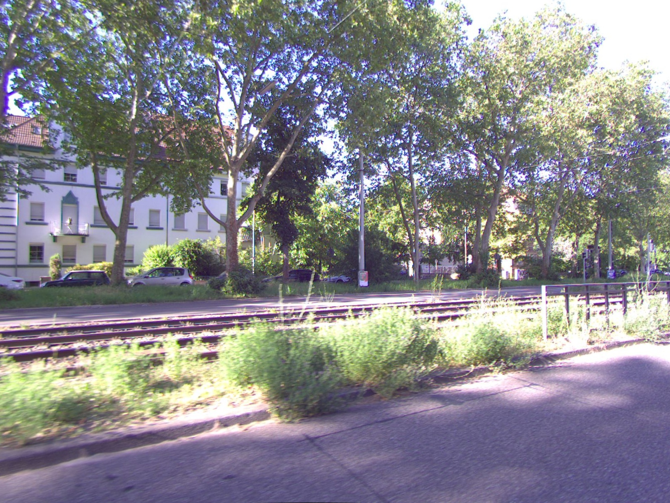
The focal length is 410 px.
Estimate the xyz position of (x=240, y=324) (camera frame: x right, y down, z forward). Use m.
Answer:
(-2.33, 1.72, 10.07)

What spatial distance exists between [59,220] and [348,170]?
24.5 meters

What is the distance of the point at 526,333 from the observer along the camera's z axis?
707 centimetres

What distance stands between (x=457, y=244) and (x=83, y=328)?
72115 mm

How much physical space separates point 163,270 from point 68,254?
48.5ft

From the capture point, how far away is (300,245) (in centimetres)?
4107

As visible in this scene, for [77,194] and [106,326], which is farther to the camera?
[77,194]

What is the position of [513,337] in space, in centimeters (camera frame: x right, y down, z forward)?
(279, 129, 660)

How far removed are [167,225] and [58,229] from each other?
8.79m

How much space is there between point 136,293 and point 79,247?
21160 mm

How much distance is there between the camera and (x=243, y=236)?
41244 mm

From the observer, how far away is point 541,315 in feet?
23.6

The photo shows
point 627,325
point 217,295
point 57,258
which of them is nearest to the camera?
point 627,325

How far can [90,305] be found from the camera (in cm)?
1480

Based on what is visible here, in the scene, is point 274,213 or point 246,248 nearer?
point 274,213

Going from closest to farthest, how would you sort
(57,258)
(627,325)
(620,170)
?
(627,325) < (57,258) < (620,170)

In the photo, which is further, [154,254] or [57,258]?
[154,254]

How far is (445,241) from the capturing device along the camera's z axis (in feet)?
249

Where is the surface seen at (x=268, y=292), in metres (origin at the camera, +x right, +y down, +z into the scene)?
(-3.38, 2.01, 20.64)

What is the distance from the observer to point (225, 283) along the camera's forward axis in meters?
19.7

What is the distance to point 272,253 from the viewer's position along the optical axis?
44.3 metres

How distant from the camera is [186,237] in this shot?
3516 centimetres

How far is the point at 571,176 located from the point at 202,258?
1485 inches
